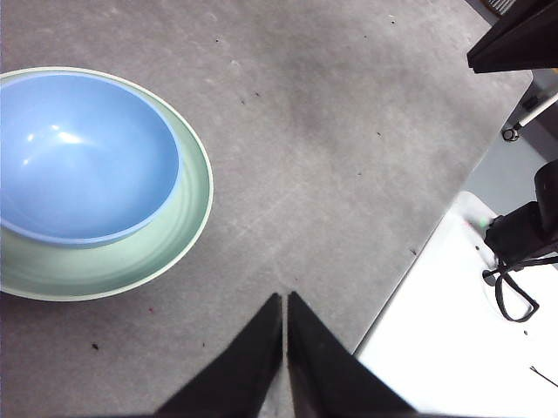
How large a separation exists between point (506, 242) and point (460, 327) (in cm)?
13.5

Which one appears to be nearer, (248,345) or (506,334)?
(248,345)

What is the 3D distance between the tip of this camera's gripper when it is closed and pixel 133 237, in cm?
20.4

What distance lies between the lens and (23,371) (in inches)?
9.86

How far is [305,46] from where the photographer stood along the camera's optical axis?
0.528 meters

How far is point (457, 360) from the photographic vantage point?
1.293 ft

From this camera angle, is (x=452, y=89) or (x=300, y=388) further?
(x=452, y=89)

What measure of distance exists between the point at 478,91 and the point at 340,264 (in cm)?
46.2

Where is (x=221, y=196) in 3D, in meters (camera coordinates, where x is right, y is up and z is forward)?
(-0.060, 0.012, 0.370)

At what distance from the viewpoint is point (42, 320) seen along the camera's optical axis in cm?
26.8

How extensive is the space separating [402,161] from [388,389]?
0.461 metres

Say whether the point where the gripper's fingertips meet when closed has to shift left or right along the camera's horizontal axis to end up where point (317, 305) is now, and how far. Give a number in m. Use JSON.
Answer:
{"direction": "right", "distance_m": 0.028}

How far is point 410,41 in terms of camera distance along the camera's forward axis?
0.652 metres

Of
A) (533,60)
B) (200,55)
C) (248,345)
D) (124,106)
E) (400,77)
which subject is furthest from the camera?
(400,77)

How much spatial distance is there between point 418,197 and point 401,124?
114 mm

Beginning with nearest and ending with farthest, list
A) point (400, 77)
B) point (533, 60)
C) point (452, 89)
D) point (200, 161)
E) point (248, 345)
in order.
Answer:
point (248, 345)
point (533, 60)
point (200, 161)
point (400, 77)
point (452, 89)

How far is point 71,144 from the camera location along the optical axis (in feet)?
1.016

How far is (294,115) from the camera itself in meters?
0.458

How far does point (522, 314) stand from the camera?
464 millimetres

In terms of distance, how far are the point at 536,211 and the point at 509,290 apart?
0.324ft

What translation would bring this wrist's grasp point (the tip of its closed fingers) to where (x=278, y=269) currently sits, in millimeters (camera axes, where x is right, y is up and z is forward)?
(-7, -25, 236)

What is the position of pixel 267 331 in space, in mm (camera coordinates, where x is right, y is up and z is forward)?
(-4, -29, 95)

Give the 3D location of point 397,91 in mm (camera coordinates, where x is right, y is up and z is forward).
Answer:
(160, 169, 569)

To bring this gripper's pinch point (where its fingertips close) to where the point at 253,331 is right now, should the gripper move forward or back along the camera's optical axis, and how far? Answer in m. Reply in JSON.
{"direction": "back", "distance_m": 0.028}

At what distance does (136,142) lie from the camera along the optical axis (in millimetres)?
322

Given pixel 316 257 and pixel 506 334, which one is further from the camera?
pixel 506 334

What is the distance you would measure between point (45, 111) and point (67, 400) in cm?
20.3
